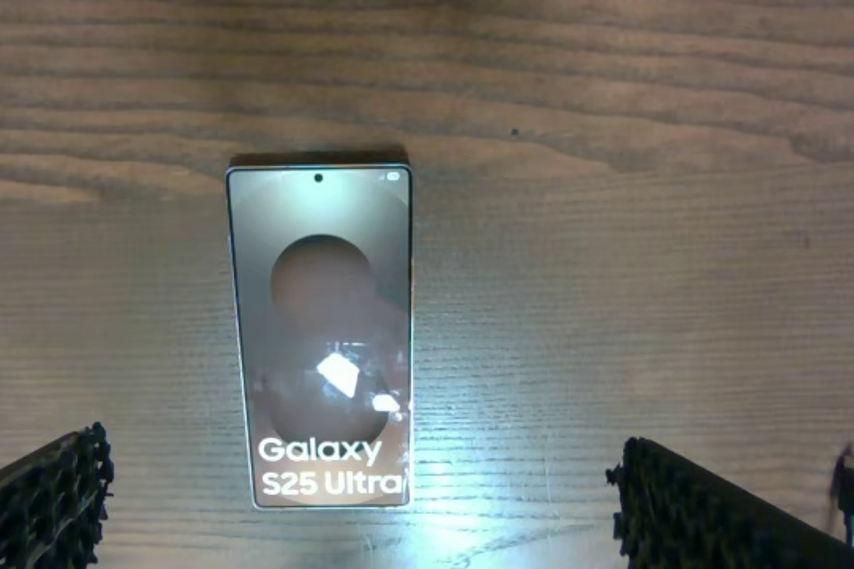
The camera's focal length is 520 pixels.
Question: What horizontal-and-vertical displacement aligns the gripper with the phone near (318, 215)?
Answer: left by 2.3 cm, up by 0.4 cm

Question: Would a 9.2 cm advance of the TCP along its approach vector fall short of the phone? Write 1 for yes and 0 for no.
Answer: 1

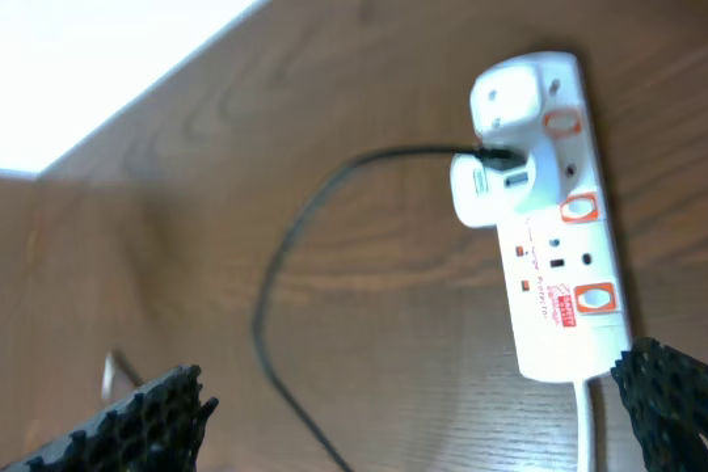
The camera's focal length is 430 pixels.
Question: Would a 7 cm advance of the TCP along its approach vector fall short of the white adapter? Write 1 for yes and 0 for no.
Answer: 1

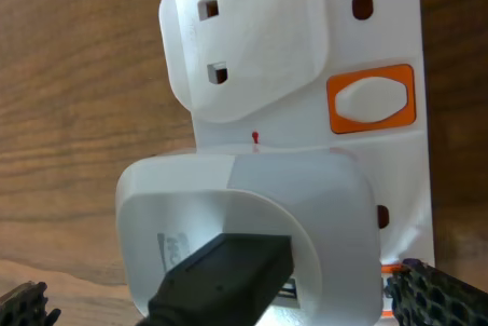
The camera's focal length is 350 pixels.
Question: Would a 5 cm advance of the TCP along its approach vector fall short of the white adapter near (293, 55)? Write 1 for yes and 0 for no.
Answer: 0

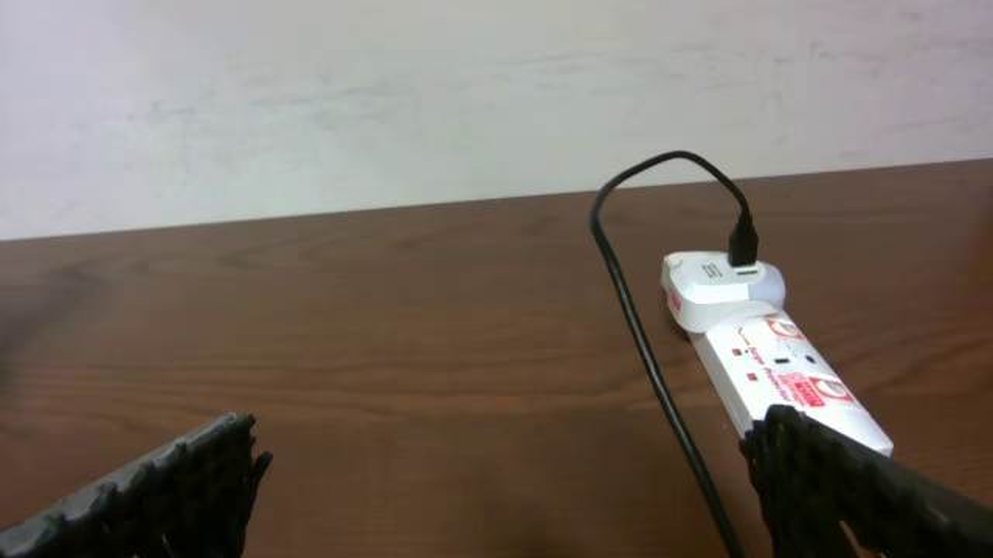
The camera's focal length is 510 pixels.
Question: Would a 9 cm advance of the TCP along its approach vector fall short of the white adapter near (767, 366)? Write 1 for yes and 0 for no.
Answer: 1

